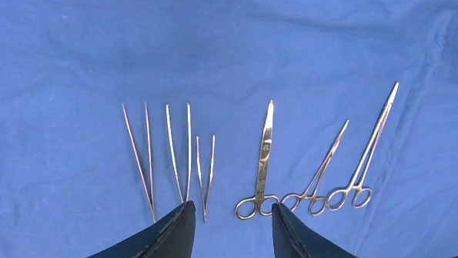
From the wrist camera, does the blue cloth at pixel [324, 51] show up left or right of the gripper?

Right.

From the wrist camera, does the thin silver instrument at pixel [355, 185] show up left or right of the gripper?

Right.

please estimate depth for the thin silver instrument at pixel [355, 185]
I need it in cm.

36.8 centimeters.

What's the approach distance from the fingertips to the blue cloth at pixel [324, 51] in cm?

17.0 centimeters.

